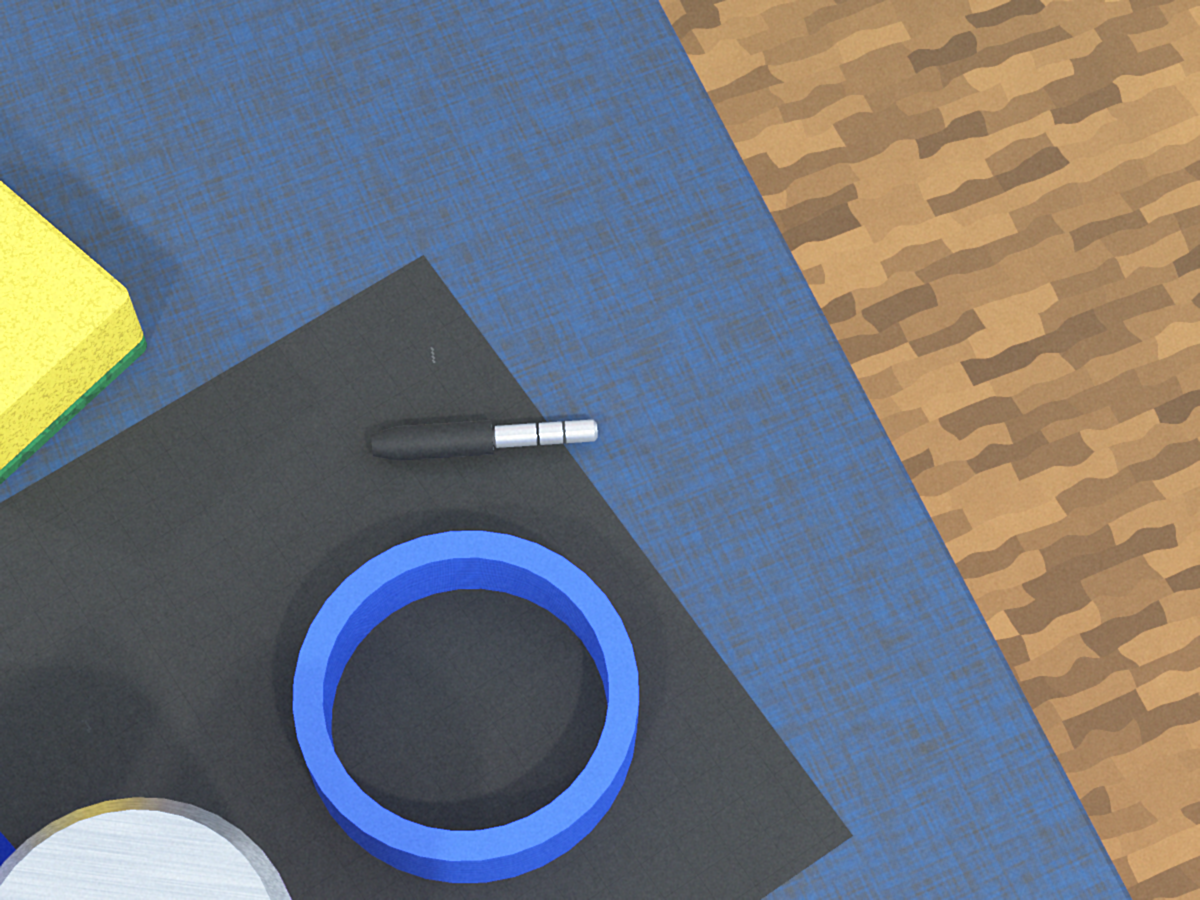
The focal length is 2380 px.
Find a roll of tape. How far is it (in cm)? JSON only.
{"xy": [422, 579], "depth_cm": 65.3}
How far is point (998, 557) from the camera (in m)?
1.43
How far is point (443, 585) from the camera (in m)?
0.66
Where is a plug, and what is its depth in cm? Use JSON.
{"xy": [474, 438], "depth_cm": 67.5}
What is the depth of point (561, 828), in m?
0.61
